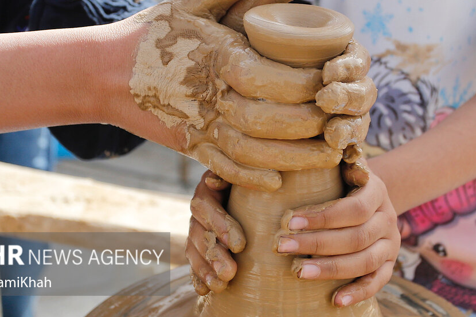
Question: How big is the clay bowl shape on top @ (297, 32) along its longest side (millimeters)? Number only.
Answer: 79

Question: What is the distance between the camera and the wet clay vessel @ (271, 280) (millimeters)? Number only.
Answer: 683

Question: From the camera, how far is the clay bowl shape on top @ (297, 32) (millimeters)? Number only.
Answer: 631

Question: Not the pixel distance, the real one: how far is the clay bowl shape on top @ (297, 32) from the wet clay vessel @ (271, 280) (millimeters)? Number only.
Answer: 198

